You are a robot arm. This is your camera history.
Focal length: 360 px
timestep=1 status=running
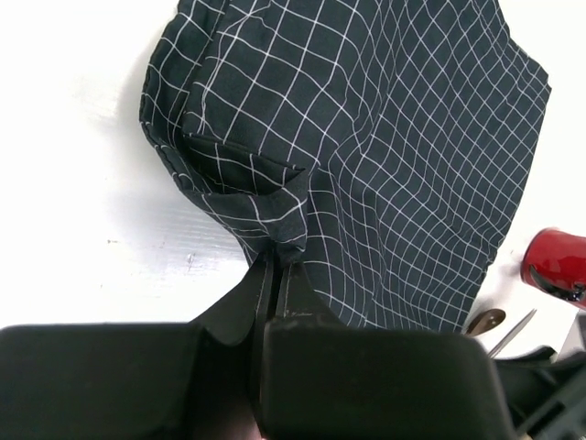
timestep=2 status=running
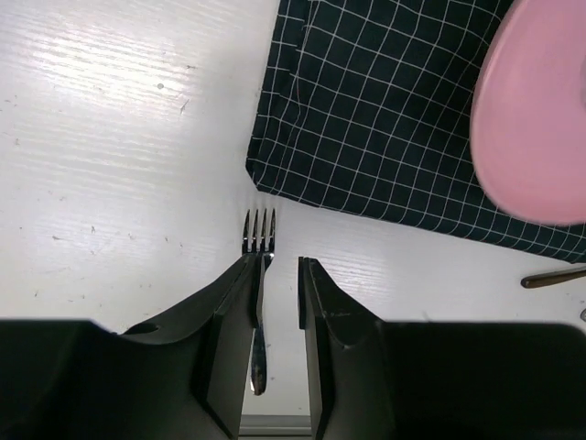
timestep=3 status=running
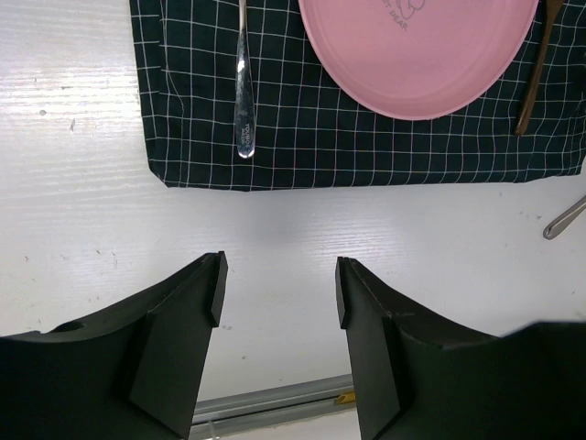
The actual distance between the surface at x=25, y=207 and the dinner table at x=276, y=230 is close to 19.4 centimeters.
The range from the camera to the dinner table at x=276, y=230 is 32.0 centimeters.
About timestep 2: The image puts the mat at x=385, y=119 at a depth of 26.8 centimeters.
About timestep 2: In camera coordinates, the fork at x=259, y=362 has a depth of 32.7 centimeters.
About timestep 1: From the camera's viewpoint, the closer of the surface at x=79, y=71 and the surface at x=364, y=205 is the surface at x=79, y=71.
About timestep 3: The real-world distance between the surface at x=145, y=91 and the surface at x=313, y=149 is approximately 13.3 centimeters.
